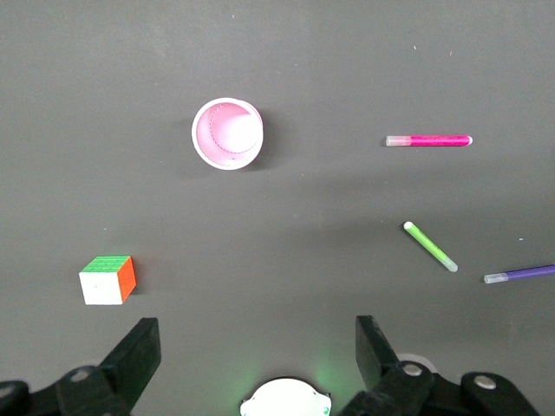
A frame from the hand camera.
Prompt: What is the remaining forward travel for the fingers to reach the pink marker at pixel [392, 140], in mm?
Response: 372 millimeters

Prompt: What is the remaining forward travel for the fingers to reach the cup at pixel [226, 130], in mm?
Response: 367 millimeters

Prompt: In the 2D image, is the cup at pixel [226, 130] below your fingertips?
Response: No

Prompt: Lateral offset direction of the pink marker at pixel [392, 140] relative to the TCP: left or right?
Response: Right

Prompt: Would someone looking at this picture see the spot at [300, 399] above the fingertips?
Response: No

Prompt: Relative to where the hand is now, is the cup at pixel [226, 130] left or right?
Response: Left

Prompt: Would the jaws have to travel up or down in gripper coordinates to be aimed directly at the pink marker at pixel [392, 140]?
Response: Up

